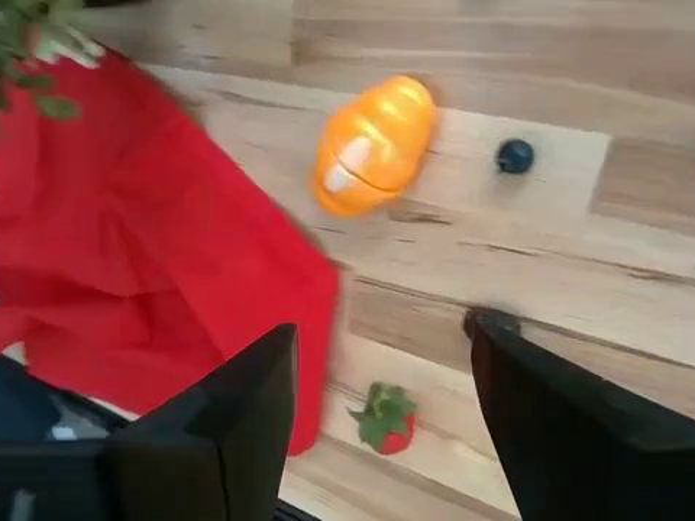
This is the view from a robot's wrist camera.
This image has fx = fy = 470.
Looking through the wrist camera, the vertical separation between the gripper's forward line and the strawberry is 4.6 in down.
Along where the gripper points, the separation between its tips and the strawberry is 4.6 in.
